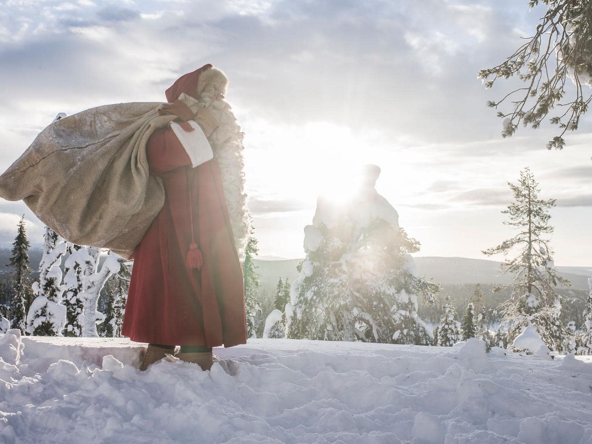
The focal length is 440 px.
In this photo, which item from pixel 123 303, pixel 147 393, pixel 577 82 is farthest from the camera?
pixel 123 303

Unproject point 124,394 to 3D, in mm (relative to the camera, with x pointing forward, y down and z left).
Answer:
(2782, 1098, 1095)

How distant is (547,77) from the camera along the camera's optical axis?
5.56 meters

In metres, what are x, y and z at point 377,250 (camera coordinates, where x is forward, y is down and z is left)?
(16.71, 1.08, -3.12)

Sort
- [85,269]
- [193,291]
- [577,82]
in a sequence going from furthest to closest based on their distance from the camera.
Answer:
[85,269] > [577,82] > [193,291]

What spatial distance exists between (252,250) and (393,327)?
636 inches

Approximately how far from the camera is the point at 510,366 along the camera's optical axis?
4326mm

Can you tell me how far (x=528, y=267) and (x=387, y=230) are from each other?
8978 millimetres

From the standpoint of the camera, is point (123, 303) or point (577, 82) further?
point (123, 303)

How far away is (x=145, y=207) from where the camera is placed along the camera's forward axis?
3893 millimetres

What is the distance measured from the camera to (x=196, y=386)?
3.06 m

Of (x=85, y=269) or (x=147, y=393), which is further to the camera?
(x=85, y=269)

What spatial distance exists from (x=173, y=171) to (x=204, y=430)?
227cm

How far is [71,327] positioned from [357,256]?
11.1 metres

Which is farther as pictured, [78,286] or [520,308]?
[520,308]

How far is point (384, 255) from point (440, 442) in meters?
14.2

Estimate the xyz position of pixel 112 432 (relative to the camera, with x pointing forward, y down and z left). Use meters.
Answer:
(2.37, 1.14, 1.00)

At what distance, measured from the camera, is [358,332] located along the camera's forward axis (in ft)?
54.3

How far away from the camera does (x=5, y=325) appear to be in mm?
25871

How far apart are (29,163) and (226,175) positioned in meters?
1.67

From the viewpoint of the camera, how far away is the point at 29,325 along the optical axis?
50.3ft

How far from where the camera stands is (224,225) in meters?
3.98

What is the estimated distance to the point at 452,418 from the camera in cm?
290
